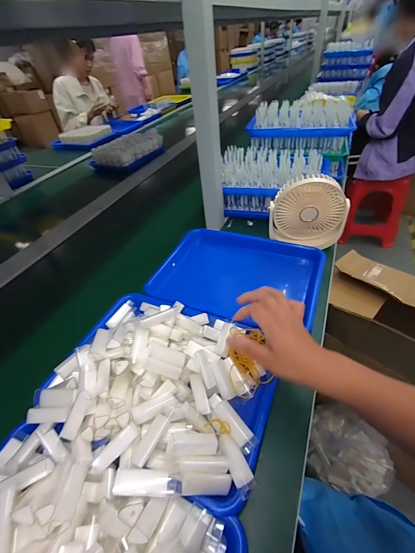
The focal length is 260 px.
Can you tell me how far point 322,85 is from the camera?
1.617 metres

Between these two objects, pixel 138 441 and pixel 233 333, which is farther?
pixel 233 333

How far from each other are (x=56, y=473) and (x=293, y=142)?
3.104ft

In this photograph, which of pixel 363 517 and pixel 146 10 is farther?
pixel 146 10

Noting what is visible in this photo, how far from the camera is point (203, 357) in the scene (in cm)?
38.2

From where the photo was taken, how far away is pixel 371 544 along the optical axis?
29.6 centimetres

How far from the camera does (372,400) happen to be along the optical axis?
29.4 centimetres

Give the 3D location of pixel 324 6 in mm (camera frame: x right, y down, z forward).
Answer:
(699, -1615, 1546)

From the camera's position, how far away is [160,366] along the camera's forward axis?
0.378 m

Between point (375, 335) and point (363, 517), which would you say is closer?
point (363, 517)

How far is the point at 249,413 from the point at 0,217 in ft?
4.023

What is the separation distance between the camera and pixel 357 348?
62.2 centimetres

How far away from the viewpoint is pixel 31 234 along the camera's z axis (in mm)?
1192

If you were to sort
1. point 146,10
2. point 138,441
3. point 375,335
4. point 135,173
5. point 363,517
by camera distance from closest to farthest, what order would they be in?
point 138,441 → point 363,517 → point 375,335 → point 135,173 → point 146,10

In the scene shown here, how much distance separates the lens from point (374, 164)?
4.327ft

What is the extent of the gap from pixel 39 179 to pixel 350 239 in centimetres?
174.0

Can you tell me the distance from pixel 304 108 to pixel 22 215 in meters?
1.187

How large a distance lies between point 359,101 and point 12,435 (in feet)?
9.042

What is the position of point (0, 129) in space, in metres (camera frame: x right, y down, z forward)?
(-0.817, -0.581, 1.023)

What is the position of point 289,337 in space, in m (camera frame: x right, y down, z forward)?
(0.095, 0.071, 0.302)

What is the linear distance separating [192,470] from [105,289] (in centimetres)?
51.3

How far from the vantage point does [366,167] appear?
1.347m

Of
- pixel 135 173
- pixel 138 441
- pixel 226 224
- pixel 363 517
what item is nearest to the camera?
pixel 138 441
